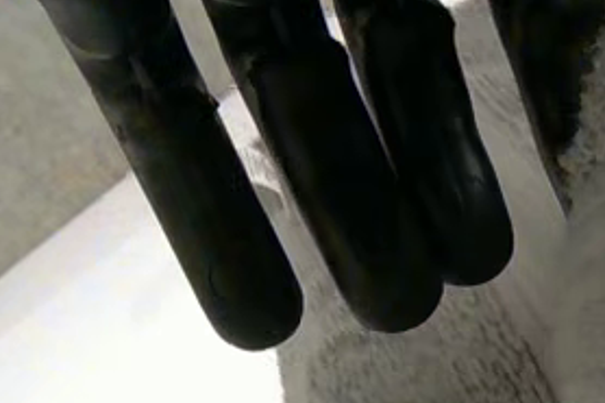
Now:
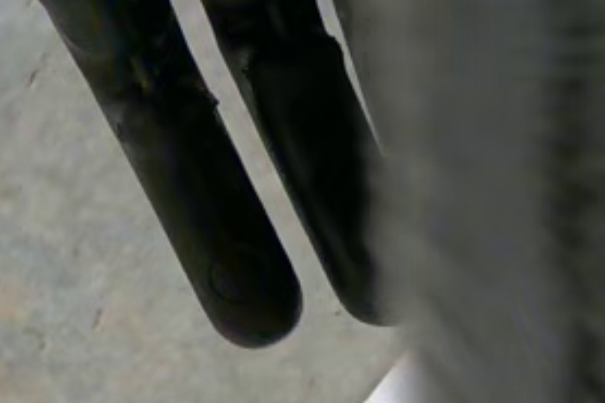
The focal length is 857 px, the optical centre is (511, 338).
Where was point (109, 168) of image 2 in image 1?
out of view
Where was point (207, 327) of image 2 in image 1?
out of view
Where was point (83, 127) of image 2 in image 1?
out of view
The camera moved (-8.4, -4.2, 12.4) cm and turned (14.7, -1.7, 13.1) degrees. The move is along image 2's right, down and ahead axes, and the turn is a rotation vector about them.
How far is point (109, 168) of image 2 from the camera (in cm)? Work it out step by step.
Same point in image 1: out of view, so can't triangulate
Depth by eye ~ 47.0 cm
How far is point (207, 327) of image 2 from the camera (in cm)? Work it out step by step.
Same point in image 1: out of view, so can't triangulate
Depth by eye ~ 49.9 cm
